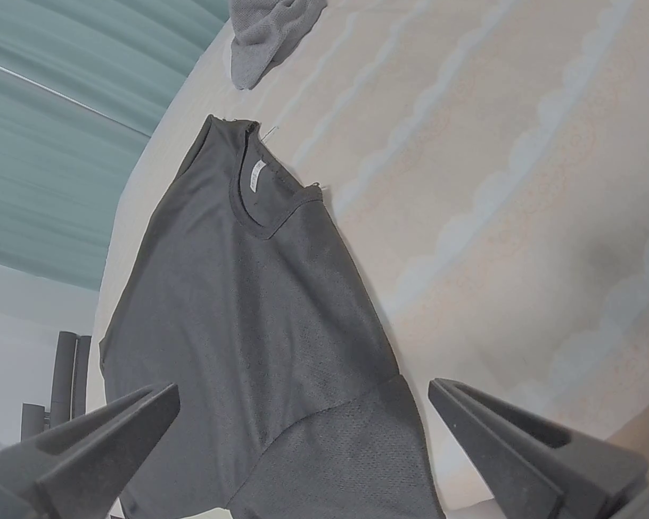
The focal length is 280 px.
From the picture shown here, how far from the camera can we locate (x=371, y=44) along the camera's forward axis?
0.212 meters

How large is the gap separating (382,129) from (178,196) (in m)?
0.353

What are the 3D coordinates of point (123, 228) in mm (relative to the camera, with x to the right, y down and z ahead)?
(-721, -110, 840)

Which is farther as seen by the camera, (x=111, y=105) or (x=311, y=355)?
(x=111, y=105)

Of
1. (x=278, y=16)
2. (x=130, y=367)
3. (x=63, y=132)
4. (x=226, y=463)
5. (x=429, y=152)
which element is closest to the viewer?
(x=429, y=152)

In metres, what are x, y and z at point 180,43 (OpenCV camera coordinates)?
(-0.723, -1.120, 1.067)

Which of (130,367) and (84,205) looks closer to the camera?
(130,367)

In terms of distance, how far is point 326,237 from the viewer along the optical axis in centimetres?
17.8

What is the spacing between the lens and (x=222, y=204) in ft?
0.957

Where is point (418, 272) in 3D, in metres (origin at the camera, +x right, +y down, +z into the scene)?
(0.048, 0.007, 0.140)

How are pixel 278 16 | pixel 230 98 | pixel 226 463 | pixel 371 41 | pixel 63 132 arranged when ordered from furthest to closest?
1. pixel 63 132
2. pixel 230 98
3. pixel 278 16
4. pixel 371 41
5. pixel 226 463

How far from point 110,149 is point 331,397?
1883 mm

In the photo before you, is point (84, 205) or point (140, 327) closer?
point (140, 327)

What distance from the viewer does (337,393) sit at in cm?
13.7

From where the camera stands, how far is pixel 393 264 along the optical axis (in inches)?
5.91

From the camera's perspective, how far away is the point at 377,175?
0.173 meters

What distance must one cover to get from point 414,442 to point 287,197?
0.598 feet

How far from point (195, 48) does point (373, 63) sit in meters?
1.487

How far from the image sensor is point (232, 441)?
0.585 feet

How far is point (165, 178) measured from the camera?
548 mm

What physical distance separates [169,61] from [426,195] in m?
1.638

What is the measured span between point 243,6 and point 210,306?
399 mm

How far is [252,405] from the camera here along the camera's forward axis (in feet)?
0.576
